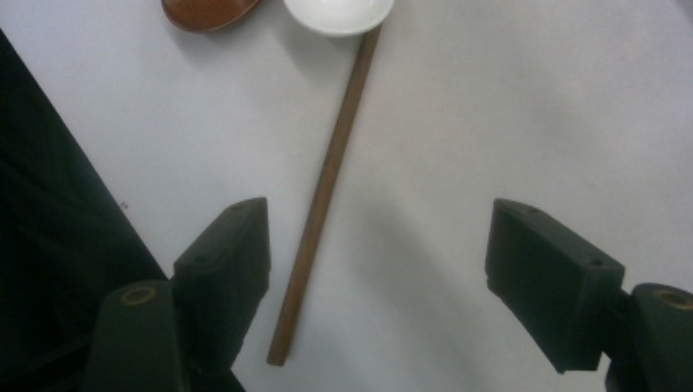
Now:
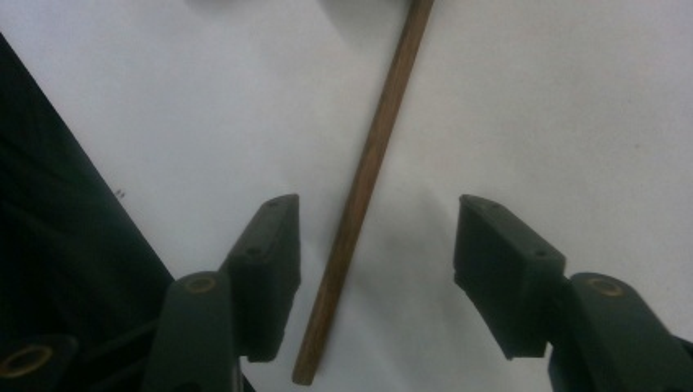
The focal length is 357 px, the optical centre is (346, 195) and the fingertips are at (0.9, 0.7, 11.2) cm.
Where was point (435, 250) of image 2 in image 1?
[401, 248]
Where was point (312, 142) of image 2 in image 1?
[283, 160]
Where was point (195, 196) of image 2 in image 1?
[186, 206]
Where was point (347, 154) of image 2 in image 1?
[311, 169]
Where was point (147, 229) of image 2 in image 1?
[146, 234]
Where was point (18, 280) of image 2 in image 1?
[26, 292]
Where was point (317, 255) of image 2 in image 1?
[288, 253]
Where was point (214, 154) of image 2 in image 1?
[203, 171]
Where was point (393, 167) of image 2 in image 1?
[348, 179]
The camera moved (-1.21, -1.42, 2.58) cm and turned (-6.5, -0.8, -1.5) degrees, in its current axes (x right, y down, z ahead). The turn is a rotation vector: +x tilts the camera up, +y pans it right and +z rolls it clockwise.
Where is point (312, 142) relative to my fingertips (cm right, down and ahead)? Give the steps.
Same point in image 1: (283, 160)
Lens distortion: small
Without the rotation = (283, 160) rotated by (6.5, 0.8, 1.5) degrees = (289, 117)
Disparity in y = 117 - 142 = -25 px
Pixels from centre = 117 - 195 = -78 px
Depth = (focal length · move down - pixels from centre · move ahead) / disparity = (357 · (-1.42) - (-78) · 2.58) / (-25) = (-506.94 - (-201.24)) / (-25) = -305.7 / (-25) = 12.2 cm
Right of the camera = (x - centre x) · depth / focal length = (312 - 346) · 12.2 / 357 = -1.2 cm
Down from the camera = (y - centre y) · depth / focal length = (142 - 195) · 12.2 / 357 = -1.8 cm
Offset = (right, down, depth) - fingertips = (-1.2, -1.8, 12.2) - (0.9, 0.7, 11.2) = (-2.1, -2.5, 1.0) cm
Would closing now pinch that exact spot? no
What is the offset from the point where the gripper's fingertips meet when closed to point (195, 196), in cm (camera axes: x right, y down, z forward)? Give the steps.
Same point in image 1: (186, 206)
Lens distortion: small
Without the rotation = (186, 206) rotated by (6.5, 0.8, 1.5) degrees = (192, 161)
Disparity in y = 161 - 196 = -35 px
Pixels from centre = 161 - 195 = -34 px
Depth = (focal length · move down - pixels from centre · move ahead) / disparity = (357 · (-1.42) - (-34) · 2.58) / (-35) = (-506.94 - (-87.72)) / (-35) = -419.22 / (-35) = 12.0 cm
Right of the camera = (x - centre x) · depth / focal length = (195 - 346) · 12.0 / 357 = -5.1 cm
Down from the camera = (y - centre y) · depth / focal length = (196 - 195) · 12.0 / 357 = 0.0 cm
Offset = (right, down, depth) - fingertips = (-5.1, 0.0, 12.0) - (0.9, 0.7, 11.2) = (-6.0, -0.7, 0.8) cm
Would closing now pinch that exact spot? no
